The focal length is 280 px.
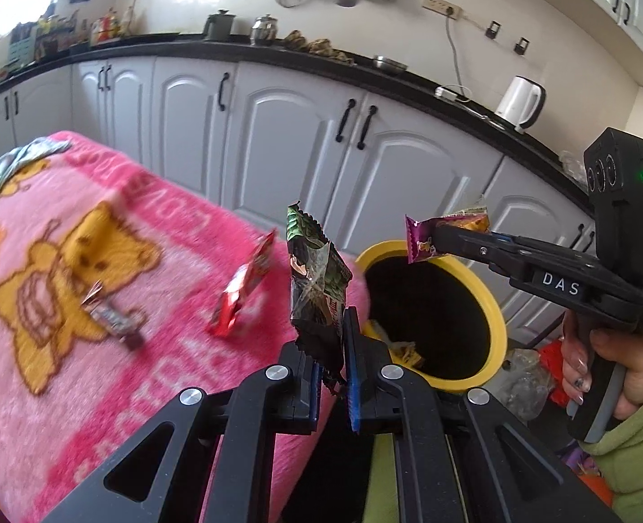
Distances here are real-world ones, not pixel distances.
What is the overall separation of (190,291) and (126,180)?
0.688 ft

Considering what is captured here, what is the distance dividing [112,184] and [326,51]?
96.3 cm

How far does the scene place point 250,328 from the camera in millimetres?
226

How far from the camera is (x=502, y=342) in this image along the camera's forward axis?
13.61 inches

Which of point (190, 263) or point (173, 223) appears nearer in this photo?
point (190, 263)

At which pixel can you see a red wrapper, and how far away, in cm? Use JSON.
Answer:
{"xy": [241, 292], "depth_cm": 22.0}

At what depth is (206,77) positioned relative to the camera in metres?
0.683

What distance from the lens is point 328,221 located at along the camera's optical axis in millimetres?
885

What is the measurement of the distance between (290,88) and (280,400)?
30.61 inches

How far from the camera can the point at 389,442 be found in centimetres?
21.2

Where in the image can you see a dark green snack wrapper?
[315, 278]

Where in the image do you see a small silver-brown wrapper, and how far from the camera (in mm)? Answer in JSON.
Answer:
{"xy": [111, 319], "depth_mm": 179}

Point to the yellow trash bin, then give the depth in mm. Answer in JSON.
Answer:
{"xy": [497, 323], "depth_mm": 379}

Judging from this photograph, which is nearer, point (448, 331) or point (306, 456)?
point (306, 456)

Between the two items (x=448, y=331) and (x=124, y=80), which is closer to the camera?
(x=448, y=331)

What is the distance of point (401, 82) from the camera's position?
550 mm

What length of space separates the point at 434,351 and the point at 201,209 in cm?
49.5

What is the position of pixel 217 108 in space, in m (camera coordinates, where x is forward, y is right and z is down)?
(0.746, -0.339, -0.488)

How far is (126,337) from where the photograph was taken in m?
0.180

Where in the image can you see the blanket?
(61, 395)

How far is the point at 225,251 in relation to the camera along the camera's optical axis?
281 mm

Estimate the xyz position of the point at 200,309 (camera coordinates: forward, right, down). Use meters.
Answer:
(0.226, -0.107, 0.042)

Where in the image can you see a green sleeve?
(636,417)
